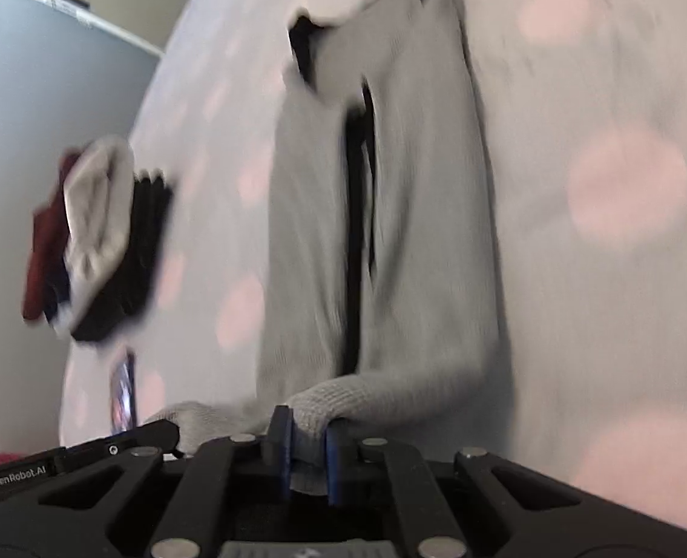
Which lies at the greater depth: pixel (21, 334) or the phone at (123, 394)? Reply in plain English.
The more distant is pixel (21, 334).
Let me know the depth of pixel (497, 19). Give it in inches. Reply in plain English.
Maybe 11.4 inches.
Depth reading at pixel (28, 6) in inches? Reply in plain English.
Around 58.5 inches.
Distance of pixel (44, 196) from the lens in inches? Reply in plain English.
The camera is 60.9 inches from pixel (44, 196).
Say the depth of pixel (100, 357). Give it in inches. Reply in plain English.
Around 26.5 inches.
